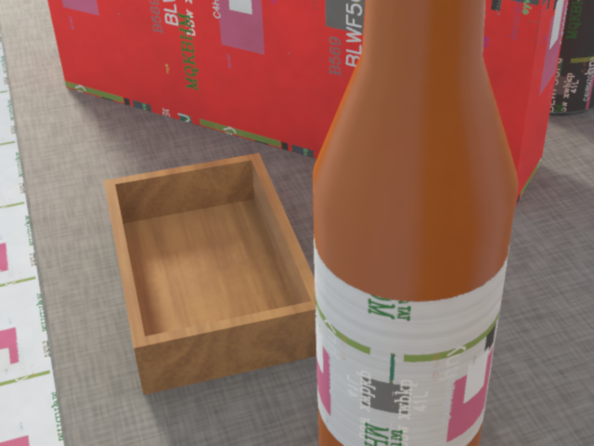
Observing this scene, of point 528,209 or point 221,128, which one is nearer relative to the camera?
point 528,209

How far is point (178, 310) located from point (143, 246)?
0.053 metres

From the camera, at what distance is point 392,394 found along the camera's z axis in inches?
10.90

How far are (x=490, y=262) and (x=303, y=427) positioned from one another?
0.462ft

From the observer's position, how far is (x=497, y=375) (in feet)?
1.250

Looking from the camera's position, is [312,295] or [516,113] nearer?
[312,295]

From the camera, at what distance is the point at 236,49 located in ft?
1.639

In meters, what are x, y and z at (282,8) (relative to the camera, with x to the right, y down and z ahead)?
(-0.008, -0.113, 0.468)

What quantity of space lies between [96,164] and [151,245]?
91 mm

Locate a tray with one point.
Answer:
[210, 272]

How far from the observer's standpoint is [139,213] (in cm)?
46.7

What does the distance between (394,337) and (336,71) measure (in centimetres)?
24.1

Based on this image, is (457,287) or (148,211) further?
(148,211)

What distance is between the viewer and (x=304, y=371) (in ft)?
1.268

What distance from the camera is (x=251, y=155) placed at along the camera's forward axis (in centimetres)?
47.0

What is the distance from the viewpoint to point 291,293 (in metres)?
0.422

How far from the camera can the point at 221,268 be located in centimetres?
43.8

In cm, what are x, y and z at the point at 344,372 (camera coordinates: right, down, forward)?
(1.5, 4.7, 28.2)
